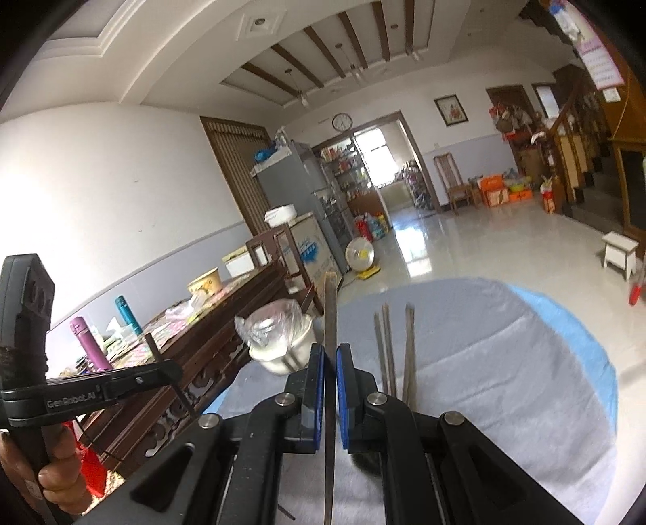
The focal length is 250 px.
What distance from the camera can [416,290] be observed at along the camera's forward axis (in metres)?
0.692

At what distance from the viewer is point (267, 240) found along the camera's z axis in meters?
1.710

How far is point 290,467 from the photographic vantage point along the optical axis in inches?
12.63

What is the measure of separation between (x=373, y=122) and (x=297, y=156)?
2.058 m

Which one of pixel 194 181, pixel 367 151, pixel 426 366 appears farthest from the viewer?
pixel 367 151

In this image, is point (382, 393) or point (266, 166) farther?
point (266, 166)

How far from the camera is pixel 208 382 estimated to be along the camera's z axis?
606 mm

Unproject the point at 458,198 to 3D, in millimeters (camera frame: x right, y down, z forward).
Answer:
(2260, -1499, 3666)

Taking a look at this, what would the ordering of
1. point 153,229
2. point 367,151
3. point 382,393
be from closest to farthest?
point 382,393 → point 153,229 → point 367,151

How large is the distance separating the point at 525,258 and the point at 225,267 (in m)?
2.606

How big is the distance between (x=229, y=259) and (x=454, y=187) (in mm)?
3757

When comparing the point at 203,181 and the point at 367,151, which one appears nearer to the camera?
the point at 203,181

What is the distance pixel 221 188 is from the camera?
7.452ft

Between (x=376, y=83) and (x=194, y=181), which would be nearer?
(x=194, y=181)

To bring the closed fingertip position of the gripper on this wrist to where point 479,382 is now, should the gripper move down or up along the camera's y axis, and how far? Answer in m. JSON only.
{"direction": "down", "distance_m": 0.119}

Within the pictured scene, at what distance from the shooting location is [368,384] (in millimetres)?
90

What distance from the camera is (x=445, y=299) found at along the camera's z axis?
583mm

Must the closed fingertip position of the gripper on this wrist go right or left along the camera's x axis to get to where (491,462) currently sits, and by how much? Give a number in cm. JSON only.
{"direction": "right", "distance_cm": 4.3}

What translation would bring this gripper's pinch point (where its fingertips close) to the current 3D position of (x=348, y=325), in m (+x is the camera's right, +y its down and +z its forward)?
(0.059, 0.075, 0.556)

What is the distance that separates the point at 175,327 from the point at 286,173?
2533mm

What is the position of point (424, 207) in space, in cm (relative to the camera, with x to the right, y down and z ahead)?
(186.9, -148.4, 435.4)

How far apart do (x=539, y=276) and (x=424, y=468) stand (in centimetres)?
193.9

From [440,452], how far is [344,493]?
0.300 metres

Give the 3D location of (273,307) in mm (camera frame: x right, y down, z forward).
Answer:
(-132, 54, 604)

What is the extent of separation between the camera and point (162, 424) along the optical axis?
43.9 centimetres

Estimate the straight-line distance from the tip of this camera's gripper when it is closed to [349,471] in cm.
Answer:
27.9

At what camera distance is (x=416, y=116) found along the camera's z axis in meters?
3.389
